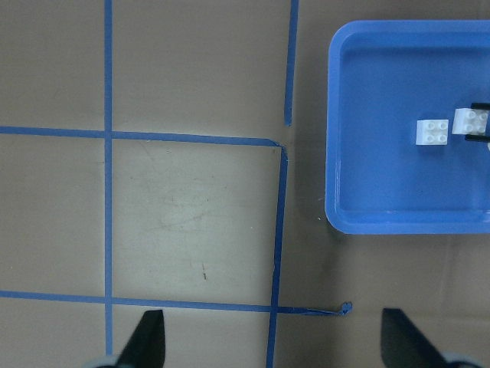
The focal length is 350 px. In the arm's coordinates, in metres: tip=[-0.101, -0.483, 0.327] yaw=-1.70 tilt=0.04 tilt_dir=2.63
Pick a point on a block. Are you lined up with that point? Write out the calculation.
Block: pixel (431, 130)
Spot straight below the gripper: (259, 192)
Offset right in the image ~ 0.219 m
Offset up in the image ~ 0.083 m
Image right, in the arm's axes = (cos(yaw), sin(yaw)) = (cos(-1.70), sin(-1.70)) = (-0.129, -0.992)
Image up, in the arm's axes = (-sin(yaw), cos(yaw)) = (0.992, -0.129)
Move = offset right * image right + offset up * image up = 0.219 * (-0.129, -0.992) + 0.083 * (0.992, -0.129) = (0.054, -0.228) m
Target = tip + move = (-0.101, -0.483) + (0.054, -0.228) = (-0.047, -0.711) m
Length of the move = sqrt(0.054**2 + (-0.228)**2) = 0.234 m
Lined up (within 0.02 m)? 0.234 >= 0.02, so no
